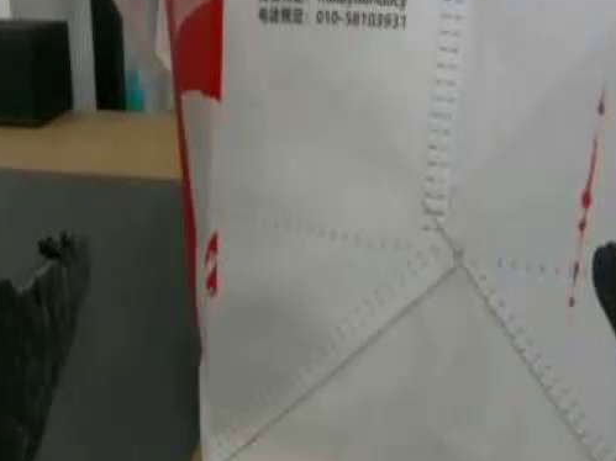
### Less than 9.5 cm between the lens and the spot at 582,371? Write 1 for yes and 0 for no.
0

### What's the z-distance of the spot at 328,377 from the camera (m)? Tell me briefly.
The distance from the camera to the spot at 328,377 is 0.243 m.

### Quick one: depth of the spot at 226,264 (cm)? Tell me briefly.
Looking through the camera, the spot at 226,264 is about 24.8 cm away.

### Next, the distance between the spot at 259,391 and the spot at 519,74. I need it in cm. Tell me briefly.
The distance of the spot at 259,391 from the spot at 519,74 is about 13.7 cm.

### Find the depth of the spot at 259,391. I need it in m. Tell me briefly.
From where the picture was taken, the spot at 259,391 is about 0.253 m away.

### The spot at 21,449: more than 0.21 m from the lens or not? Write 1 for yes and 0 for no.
0

